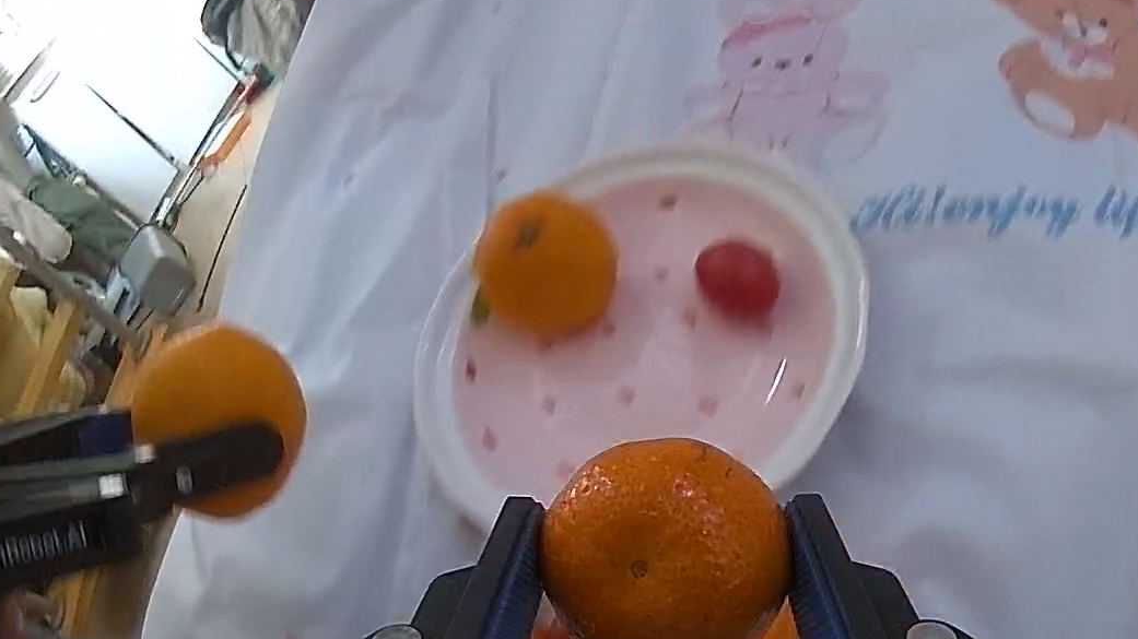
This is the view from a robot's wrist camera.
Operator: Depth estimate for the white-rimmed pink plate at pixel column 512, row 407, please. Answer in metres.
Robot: 0.298 m
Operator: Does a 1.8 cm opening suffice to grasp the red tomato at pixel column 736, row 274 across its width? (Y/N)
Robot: N
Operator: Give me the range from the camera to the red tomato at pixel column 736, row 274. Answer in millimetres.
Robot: 272 mm
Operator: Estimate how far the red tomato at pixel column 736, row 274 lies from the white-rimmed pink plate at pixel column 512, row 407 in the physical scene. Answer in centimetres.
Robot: 11.6 cm
